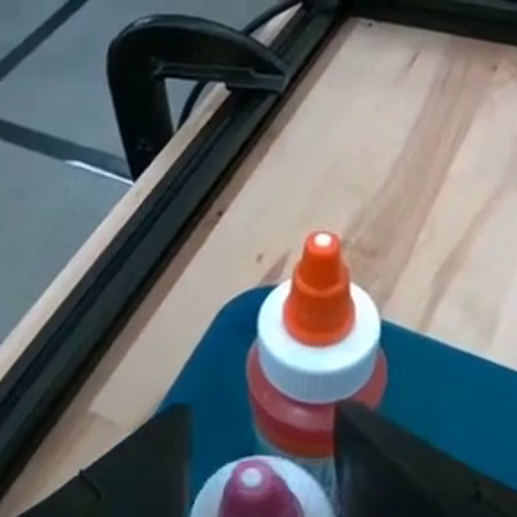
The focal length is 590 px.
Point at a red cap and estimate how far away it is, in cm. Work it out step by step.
Position in the image: (258, 516)
Edge pixels: (218, 513), (301, 513)
Span in the image = 301 - 218 = 83 px
Real span ~ 1.5 cm
Distance from the camera = focal length * real span / span in the image = 590 * 1.5 / 83 = 10.7 cm
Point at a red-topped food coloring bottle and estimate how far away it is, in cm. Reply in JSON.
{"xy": [314, 366], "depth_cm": 12.2}
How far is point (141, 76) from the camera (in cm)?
32.2
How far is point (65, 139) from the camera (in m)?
1.57
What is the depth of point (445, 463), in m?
0.08
